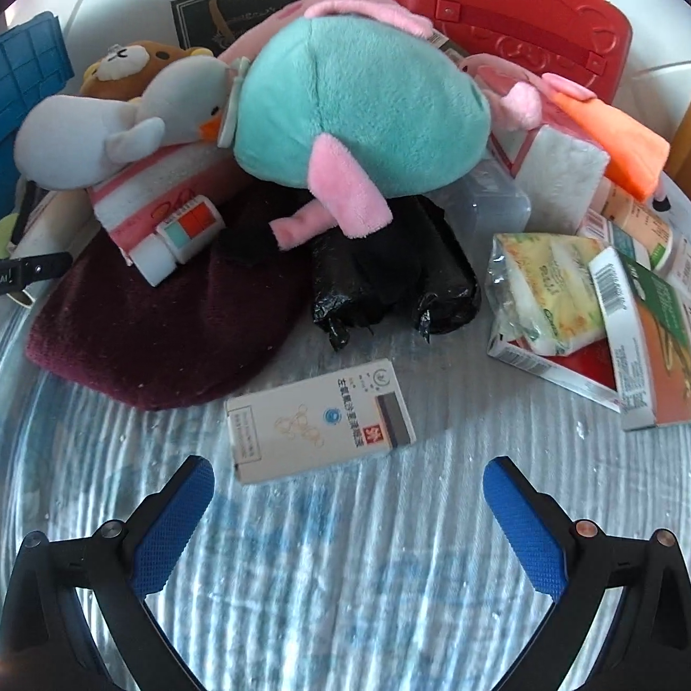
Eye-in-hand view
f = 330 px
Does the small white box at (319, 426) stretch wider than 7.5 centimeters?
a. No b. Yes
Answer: a. No
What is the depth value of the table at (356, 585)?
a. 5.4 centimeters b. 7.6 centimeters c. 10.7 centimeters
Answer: c. 10.7 centimeters
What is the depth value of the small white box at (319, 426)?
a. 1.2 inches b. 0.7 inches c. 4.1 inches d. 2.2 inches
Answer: c. 4.1 inches
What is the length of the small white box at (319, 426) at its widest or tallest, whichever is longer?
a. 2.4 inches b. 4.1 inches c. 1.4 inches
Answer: a. 2.4 inches
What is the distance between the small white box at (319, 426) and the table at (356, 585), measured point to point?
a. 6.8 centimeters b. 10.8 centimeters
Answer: a. 6.8 centimeters
